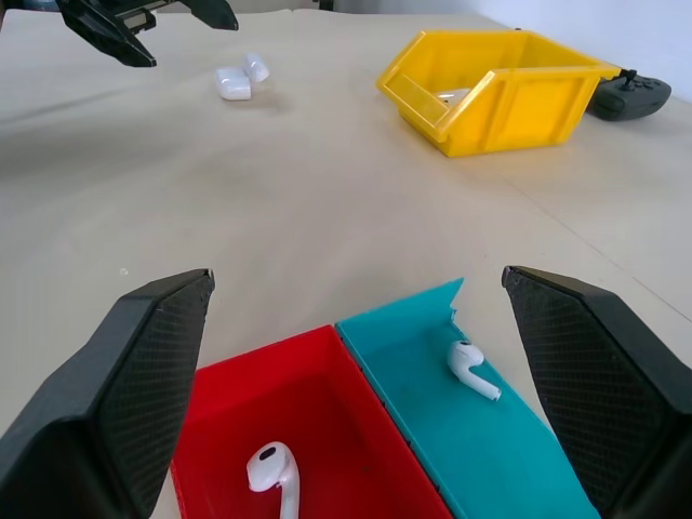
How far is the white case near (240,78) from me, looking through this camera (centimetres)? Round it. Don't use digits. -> forty-three centimetres
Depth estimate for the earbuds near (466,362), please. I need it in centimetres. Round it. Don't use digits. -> twenty-one centimetres
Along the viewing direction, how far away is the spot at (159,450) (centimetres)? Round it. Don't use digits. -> seven centimetres
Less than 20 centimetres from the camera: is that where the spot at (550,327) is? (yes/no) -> yes
